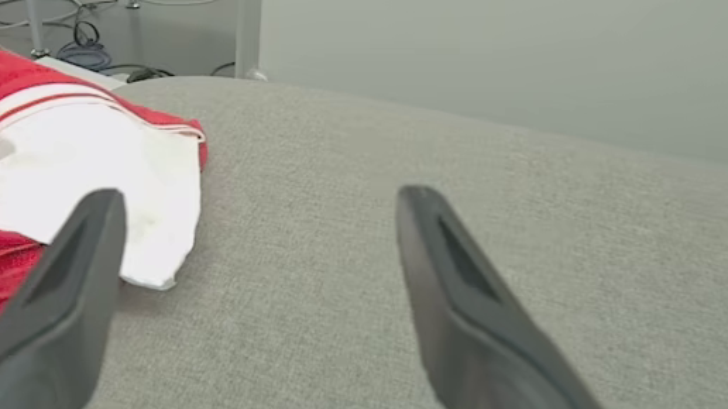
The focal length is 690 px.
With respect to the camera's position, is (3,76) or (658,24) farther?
(658,24)

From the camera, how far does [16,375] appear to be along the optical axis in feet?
0.225

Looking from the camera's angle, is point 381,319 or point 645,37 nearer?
point 381,319

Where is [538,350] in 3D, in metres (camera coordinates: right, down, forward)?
(0.018, 0.016, 0.080)

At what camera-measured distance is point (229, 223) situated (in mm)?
363

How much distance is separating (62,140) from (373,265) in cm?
16.2

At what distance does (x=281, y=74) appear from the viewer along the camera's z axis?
2.664 feet

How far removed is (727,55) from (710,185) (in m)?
0.274

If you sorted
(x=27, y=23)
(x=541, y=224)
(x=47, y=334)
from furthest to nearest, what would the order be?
(x=27, y=23) > (x=541, y=224) > (x=47, y=334)

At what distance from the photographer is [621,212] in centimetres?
41.2

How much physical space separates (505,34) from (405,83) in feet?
0.384

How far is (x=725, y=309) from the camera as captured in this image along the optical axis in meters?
0.351

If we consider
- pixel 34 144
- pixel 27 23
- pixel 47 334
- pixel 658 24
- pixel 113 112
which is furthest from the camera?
pixel 27 23

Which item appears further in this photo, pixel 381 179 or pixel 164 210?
pixel 381 179

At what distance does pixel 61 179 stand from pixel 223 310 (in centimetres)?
9.5

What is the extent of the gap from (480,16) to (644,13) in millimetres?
145

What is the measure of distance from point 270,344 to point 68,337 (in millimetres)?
226

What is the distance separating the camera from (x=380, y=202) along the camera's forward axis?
1.288 ft

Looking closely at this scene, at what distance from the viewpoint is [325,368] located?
29.0cm

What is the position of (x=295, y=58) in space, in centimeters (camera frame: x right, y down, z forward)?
(-7.9, -17.2, 79.6)

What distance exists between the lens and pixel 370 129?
47.4cm

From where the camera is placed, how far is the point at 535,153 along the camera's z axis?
471 mm

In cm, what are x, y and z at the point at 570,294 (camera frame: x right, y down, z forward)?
(9.4, 4.1, 34.5)
